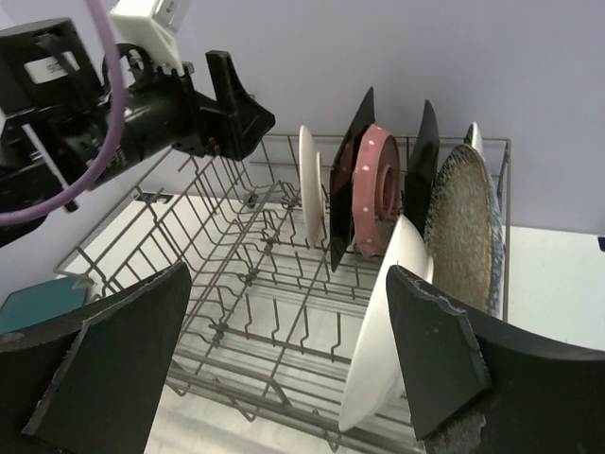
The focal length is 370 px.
Which of the spot at pixel (86, 164) and the spot at pixel (221, 234) is at the front, depth-wise?
Answer: the spot at pixel (86, 164)
Is it the case that the spot at pixel (297, 238) lies farther from the camera than the spot at pixel (319, 35)? Yes or no?
Answer: yes
Work out how far the spot at pixel (580, 211) is from the camera's viewpoint. Round it.
Answer: 0.58 m
The spot at pixel (442, 36): less than 0.3 m from camera? Yes or no?
Answer: no
distance camera the spot at pixel (209, 339)
Round it.
Answer: 0.59 m
Checking: how far is the spot at pixel (209, 339) from the spot at pixel (297, 238)? Round it.
Answer: 0.24 m
